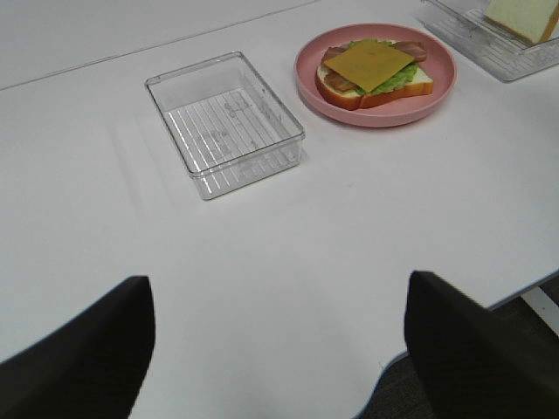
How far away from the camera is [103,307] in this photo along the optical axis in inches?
3.78

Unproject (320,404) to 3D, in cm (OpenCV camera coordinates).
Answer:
(3.3, 16.3, 33.1)

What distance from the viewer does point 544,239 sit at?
0.42m

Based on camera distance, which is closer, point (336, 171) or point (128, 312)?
point (128, 312)

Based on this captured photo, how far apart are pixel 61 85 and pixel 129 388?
62.8 cm

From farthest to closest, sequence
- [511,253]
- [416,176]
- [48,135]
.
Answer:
1. [48,135]
2. [416,176]
3. [511,253]

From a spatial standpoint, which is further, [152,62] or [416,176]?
[152,62]

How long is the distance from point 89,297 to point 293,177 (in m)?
0.24

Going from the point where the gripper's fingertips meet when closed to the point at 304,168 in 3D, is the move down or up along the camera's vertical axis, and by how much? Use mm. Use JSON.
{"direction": "up", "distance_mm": 58}

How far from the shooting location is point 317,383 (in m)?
0.34

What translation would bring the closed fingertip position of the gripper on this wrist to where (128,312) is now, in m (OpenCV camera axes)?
(-0.034, -0.003, -0.020)

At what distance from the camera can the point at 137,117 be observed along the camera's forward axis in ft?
1.88

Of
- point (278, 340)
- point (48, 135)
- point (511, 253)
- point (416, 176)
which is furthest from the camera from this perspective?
point (48, 135)

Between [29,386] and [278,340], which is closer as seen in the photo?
[29,386]

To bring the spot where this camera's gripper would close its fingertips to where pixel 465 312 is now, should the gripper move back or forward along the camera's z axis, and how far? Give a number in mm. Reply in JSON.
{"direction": "back", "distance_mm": 27}

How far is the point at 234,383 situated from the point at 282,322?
0.06 metres

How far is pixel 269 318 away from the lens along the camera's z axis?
0.38 m

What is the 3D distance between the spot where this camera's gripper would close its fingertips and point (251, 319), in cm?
27.2

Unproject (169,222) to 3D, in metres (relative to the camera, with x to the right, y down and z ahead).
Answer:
(-0.114, 0.033, 0.456)

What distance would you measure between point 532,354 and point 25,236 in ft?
1.59

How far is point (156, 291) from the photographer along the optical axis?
40.2cm

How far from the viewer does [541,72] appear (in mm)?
592

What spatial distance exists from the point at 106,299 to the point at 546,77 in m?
0.65

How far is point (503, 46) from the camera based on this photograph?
55.8 cm

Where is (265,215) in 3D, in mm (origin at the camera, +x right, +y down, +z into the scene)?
(-14, 26, 455)

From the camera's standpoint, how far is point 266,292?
39.5 centimetres

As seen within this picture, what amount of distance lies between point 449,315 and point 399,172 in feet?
1.33
